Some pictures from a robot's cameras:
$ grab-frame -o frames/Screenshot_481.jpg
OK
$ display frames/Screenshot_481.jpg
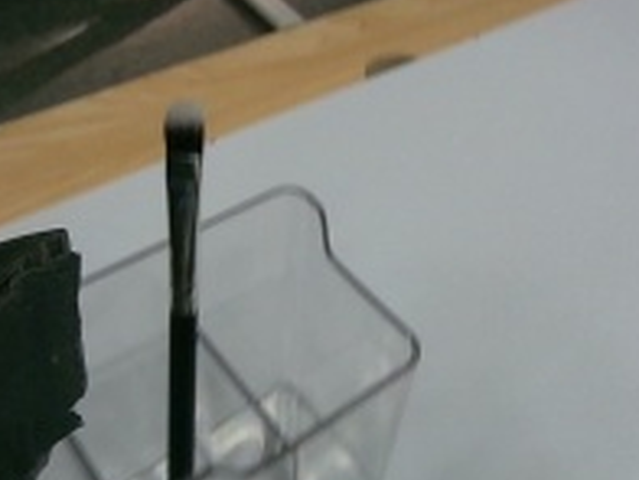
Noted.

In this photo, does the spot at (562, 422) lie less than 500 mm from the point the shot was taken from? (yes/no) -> Yes.
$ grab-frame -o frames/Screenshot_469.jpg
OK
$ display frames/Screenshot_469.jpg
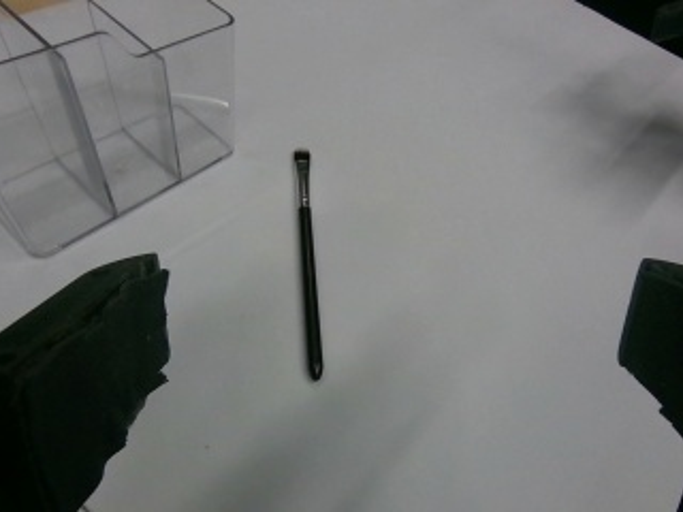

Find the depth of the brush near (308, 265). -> 253 mm.
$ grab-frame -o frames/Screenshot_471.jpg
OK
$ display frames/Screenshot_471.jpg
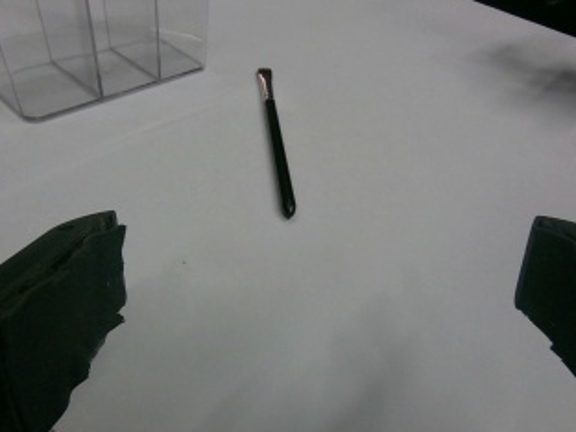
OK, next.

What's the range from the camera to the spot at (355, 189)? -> 222 mm.
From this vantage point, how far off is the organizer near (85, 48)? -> 214 mm.
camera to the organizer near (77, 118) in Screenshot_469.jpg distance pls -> 197 mm.
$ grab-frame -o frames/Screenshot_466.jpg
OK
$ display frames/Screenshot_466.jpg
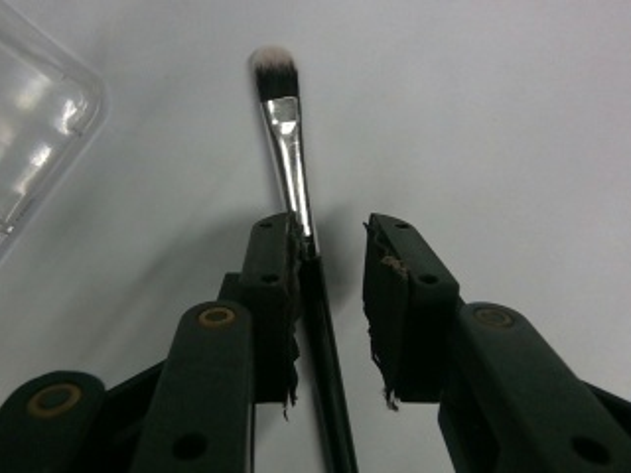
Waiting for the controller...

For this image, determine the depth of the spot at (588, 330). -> 132 mm.
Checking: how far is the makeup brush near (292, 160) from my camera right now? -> 110 mm.
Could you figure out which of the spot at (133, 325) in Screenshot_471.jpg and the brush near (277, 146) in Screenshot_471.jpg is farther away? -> The brush near (277, 146) in Screenshot_471.jpg.
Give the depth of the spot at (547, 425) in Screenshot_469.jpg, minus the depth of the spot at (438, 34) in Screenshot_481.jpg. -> -270 mm.
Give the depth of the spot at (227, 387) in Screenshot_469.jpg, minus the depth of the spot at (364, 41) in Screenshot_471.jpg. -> -171 mm.
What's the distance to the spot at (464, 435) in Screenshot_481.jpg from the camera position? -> 264 mm.
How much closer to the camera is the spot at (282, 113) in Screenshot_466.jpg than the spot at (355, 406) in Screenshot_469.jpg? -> 109 mm.
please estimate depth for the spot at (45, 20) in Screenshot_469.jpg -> 334 mm.
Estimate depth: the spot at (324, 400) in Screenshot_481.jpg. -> 253 mm.
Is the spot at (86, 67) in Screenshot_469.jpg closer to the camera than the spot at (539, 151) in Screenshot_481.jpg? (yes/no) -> Yes.
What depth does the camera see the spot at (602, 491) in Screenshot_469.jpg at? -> 214 mm.
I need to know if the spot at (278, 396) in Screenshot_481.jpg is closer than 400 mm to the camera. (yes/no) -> Yes.
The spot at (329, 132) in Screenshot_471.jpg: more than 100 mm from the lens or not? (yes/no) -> Yes.
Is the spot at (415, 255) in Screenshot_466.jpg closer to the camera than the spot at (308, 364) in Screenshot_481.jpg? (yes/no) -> Yes.
